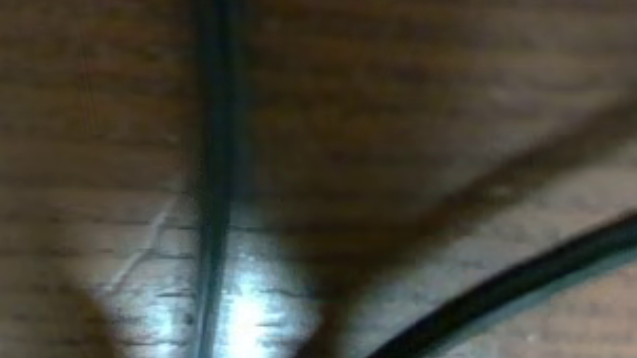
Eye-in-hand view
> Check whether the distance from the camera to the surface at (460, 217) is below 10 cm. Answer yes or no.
yes
